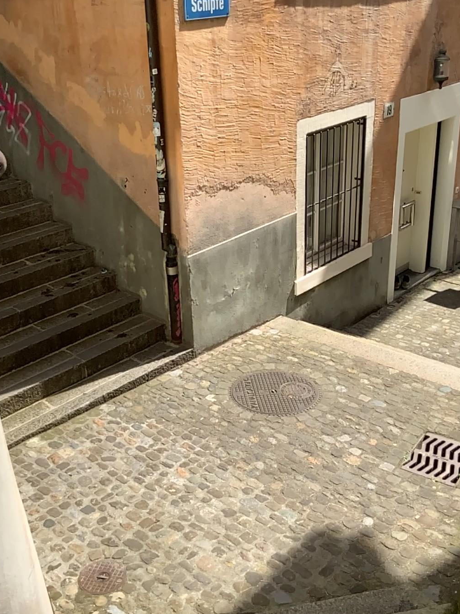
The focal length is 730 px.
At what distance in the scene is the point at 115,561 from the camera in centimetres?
405

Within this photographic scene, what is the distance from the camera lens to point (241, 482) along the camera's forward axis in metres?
4.89

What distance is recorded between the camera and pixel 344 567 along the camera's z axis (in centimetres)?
397

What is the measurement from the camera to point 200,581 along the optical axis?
12.8 feet

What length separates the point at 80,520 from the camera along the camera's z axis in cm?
441

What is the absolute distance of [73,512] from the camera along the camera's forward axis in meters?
4.49

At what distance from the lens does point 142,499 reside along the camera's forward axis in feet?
15.3

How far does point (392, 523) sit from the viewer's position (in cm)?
444

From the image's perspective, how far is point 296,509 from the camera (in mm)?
4575
